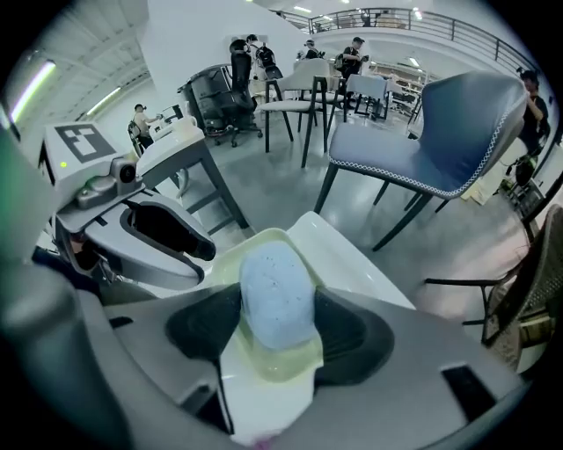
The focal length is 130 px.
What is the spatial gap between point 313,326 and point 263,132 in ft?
6.306

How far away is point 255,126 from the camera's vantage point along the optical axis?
161.8 cm

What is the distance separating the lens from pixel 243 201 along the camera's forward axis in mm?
888

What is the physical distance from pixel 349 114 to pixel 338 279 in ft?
9.692

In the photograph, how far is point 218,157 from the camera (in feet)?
4.259

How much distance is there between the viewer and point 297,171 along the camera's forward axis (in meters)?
0.992

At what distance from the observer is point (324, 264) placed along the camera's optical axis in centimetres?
11.6

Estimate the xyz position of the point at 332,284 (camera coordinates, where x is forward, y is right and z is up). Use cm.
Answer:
(10.4, 4.6, -5.5)

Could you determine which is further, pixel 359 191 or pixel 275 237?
pixel 359 191

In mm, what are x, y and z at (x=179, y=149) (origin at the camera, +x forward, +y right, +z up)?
(469, -451, 317)

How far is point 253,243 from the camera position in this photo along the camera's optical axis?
0.458 ft

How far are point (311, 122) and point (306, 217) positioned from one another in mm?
907

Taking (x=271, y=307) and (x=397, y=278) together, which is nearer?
(x=271, y=307)

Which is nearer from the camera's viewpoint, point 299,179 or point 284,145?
point 299,179

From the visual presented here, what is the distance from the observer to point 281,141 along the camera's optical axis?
1.329 meters

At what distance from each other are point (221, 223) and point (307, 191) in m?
0.662

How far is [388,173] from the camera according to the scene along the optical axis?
27.1cm
